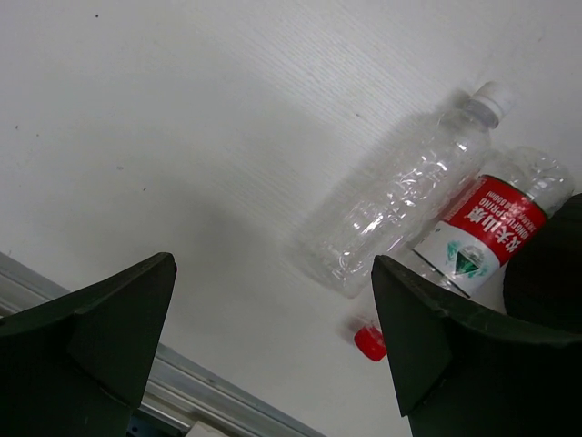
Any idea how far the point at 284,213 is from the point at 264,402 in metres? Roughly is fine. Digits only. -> 0.21
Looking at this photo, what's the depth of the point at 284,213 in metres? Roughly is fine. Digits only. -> 0.33
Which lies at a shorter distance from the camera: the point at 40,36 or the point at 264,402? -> point at 40,36
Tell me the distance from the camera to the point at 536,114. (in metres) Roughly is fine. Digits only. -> 0.32
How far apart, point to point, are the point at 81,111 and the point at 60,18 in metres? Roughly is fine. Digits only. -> 0.07
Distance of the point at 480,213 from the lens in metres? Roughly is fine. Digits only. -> 0.29
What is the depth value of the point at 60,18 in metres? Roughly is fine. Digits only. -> 0.29
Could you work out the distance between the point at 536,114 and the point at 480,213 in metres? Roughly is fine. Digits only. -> 0.12
